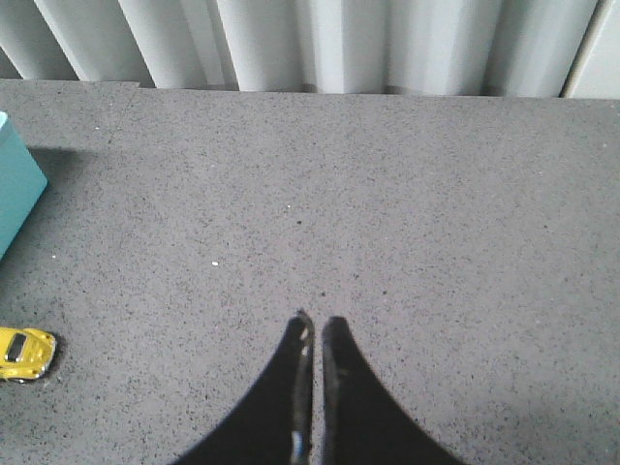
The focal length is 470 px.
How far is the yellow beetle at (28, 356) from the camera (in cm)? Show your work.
Real size ≈ 4.6 cm
Edges: (28, 328), (28, 380)
Apparent size = 380 − 328 = 52 px
Depth = focal length × real size / apparent size = 470 × 4.6 / 52 = 41.6 cm
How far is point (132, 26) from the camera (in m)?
0.609
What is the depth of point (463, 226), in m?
0.493
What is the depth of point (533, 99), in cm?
59.0
